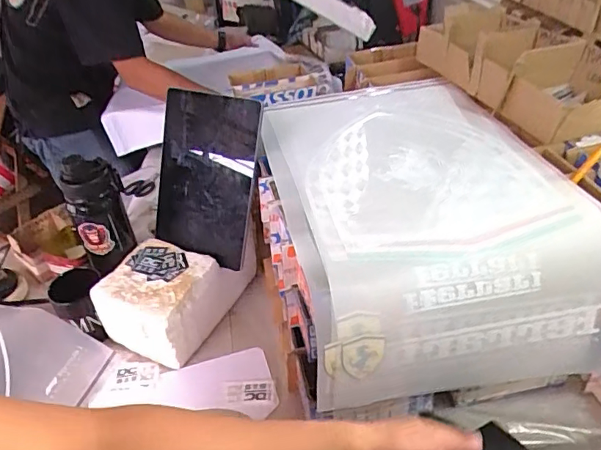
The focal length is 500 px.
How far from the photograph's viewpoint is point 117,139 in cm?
137.3

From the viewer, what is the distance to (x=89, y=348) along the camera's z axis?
0.736 metres

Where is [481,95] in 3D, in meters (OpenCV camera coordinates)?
(0.289, -0.208, 0.827)

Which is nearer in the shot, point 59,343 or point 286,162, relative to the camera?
point 286,162

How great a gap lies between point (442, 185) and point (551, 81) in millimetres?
283

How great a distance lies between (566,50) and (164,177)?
1.973 ft

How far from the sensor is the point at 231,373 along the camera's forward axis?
2.329ft

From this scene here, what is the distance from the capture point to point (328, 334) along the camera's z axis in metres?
0.514

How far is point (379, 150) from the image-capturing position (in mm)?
716

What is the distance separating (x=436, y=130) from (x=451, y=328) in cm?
33.0

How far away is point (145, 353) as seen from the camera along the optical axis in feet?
2.411

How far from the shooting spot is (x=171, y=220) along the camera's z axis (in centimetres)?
80.8

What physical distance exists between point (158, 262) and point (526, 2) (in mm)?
739

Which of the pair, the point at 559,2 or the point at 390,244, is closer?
the point at 390,244

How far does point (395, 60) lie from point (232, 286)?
0.528 m

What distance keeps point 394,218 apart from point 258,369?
29.4 centimetres

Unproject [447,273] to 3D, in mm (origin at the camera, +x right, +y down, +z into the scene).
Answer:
(152, 50, 531)

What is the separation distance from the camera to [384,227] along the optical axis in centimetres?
57.4

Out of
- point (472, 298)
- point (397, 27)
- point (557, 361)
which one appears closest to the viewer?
point (472, 298)

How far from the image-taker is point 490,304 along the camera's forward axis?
0.548m

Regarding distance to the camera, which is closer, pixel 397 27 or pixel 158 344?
pixel 158 344

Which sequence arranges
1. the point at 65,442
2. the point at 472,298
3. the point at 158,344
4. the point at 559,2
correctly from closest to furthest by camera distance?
the point at 65,442
the point at 472,298
the point at 158,344
the point at 559,2

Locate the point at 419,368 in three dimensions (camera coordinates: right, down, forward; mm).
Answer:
(132, 160, 571)
